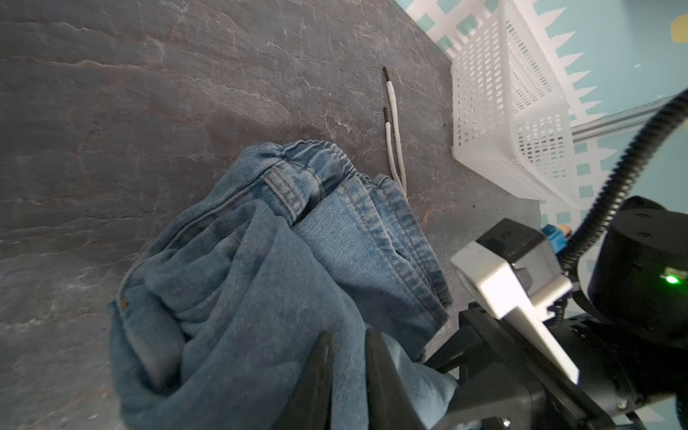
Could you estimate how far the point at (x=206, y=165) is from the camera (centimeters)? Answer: 17.7 cm.
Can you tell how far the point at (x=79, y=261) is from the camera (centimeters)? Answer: 13.1 cm.
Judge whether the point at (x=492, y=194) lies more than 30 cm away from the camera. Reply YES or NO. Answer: YES.
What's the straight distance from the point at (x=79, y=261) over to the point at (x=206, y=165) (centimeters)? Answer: 8.5 cm.
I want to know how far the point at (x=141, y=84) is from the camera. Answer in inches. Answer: 6.1 in.
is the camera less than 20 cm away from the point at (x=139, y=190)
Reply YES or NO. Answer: YES.
